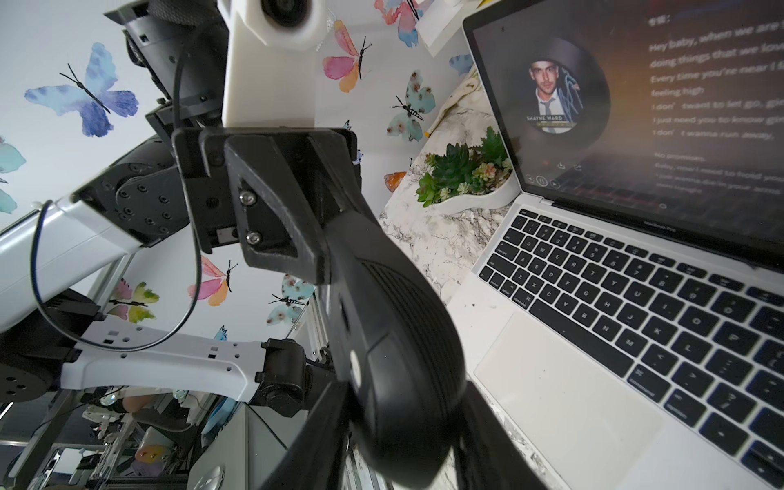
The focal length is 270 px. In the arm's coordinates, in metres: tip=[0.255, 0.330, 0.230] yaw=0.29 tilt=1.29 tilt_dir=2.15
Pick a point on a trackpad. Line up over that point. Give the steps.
Trackpad: pixel (592, 424)
Spot straight below the gripper: (598, 454)
Offset right in the image ~ 0.003 m
Offset up in the image ~ 0.018 m
Image right, in the arm's axes = (cos(yaw), sin(yaw)) = (cos(0.29), sin(0.29)) = (0.958, 0.286)
Image up, in the arm's axes = (-sin(yaw), cos(yaw)) = (-0.286, 0.958)
Move = offset right * image right + offset up * image up = 0.003 * (0.958, 0.286) + 0.018 * (-0.286, 0.958) = (-0.002, 0.018) m
Goal = tip + move = (0.255, 0.330) + (-0.002, 0.018) = (0.253, 0.348) m
Distance to move = sqrt((-0.002)**2 + 0.018**2) = 0.018 m
Lined up before the move (within 0.02 m)? 0.018 < 0.02, so yes
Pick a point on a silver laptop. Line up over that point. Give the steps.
Silver laptop: pixel (616, 307)
Spot straight below the gripper: (598, 454)
Offset right in the image ~ 0.056 m
Offset up in the image ~ 0.096 m
Image right, in the arm's axes = (cos(yaw), sin(yaw)) = (cos(0.29), sin(0.29)) = (0.958, 0.286)
Image up, in the arm's axes = (-sin(yaw), cos(yaw)) = (-0.286, 0.958)
Move = offset right * image right + offset up * image up = 0.056 * (0.958, 0.286) + 0.096 * (-0.286, 0.958) = (0.026, 0.108) m
Goal = tip + move = (0.255, 0.330) + (0.026, 0.108) = (0.281, 0.438) m
Distance to move = sqrt(0.026**2 + 0.108**2) = 0.111 m
Lined up before the move (within 0.02 m)? 0.111 >= 0.02, so no
